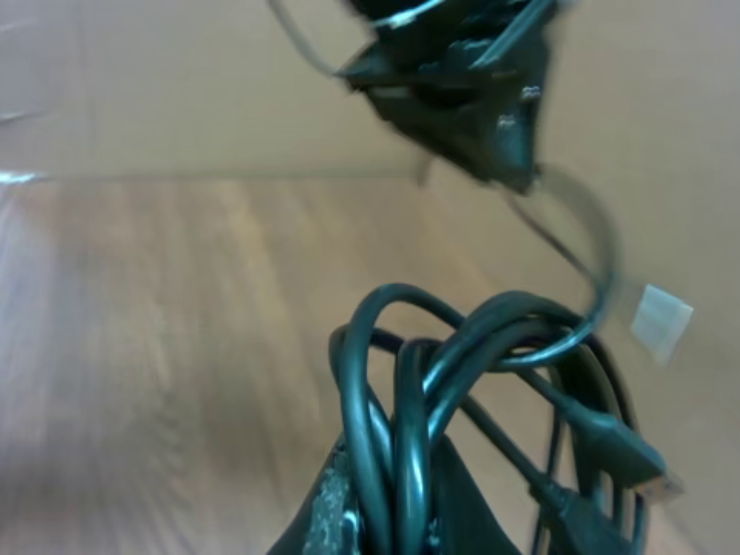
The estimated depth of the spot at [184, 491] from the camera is 52.1 cm.
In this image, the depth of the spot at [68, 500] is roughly 49.5 cm.
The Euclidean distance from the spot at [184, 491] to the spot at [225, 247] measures 40.1 cm.
